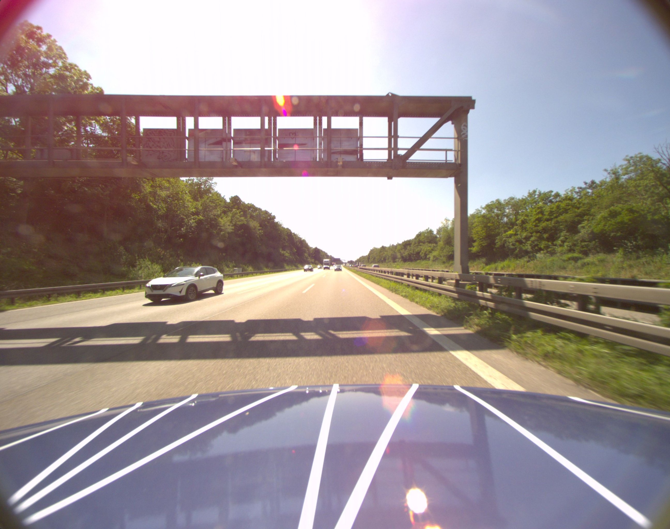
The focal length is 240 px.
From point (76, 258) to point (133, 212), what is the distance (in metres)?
10.6

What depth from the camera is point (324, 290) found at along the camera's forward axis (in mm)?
15202

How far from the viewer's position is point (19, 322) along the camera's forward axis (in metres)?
7.86

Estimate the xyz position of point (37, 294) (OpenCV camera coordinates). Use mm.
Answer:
(-13947, 1296, 10974)

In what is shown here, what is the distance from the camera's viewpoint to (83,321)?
775cm

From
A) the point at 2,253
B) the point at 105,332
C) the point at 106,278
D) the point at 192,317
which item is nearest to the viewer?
the point at 105,332

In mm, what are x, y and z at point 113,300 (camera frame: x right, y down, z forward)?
(-12470, 1833, 13153)

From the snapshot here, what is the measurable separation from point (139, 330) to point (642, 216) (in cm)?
3962

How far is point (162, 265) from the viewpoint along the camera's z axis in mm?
26149

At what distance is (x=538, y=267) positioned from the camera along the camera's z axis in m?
31.3

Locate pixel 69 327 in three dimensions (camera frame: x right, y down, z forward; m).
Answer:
(-7.88, 1.78, 6.94)

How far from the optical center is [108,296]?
14.0 meters

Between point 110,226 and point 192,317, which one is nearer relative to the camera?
point 192,317

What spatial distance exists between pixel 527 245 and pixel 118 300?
49152 millimetres

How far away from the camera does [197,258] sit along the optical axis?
36.2m

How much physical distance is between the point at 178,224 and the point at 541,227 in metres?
54.3

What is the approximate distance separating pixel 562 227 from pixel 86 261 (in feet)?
176

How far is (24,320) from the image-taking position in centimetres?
810

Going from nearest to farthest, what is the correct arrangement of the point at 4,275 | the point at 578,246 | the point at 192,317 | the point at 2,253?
the point at 192,317, the point at 4,275, the point at 2,253, the point at 578,246

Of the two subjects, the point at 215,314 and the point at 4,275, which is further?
the point at 4,275

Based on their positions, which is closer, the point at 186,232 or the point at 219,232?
the point at 186,232

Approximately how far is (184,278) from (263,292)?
4319 millimetres

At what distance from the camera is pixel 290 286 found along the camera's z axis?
18538mm
